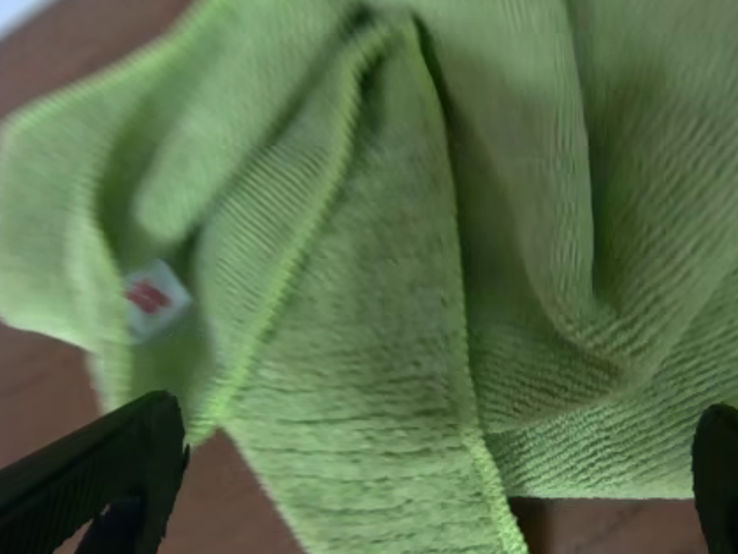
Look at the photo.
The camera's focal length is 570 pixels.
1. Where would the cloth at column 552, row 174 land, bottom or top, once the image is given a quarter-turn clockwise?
bottom
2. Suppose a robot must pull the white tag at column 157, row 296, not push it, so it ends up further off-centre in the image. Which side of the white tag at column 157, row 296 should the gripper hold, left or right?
left
